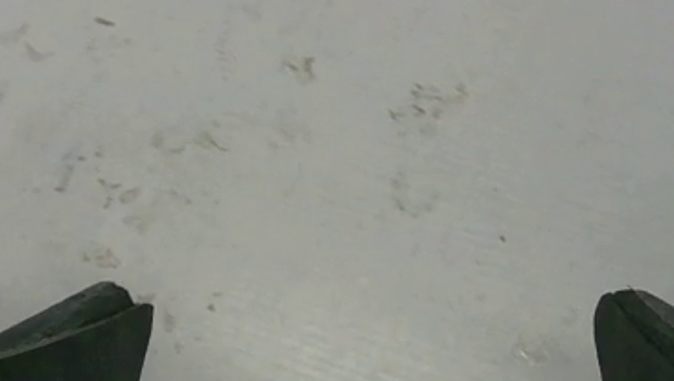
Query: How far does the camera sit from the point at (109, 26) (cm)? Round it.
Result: 45 centimeters
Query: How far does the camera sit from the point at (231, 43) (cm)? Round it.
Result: 42 centimeters
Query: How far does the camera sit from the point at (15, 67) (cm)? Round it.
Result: 45 centimeters
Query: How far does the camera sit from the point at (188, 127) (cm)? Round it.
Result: 41 centimeters
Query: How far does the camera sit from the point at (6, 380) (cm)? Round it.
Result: 10 centimeters
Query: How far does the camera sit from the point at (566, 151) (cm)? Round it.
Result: 35 centimeters
